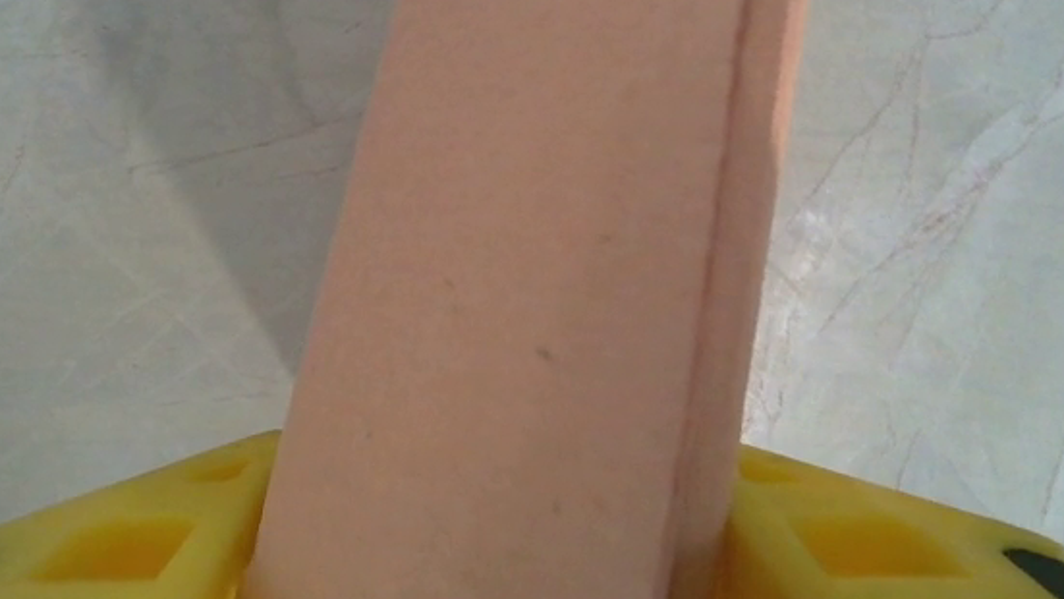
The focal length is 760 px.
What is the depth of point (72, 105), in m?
0.169
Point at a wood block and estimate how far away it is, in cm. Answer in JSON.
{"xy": [501, 476], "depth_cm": 6.4}
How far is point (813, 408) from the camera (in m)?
0.181
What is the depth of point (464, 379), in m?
0.065
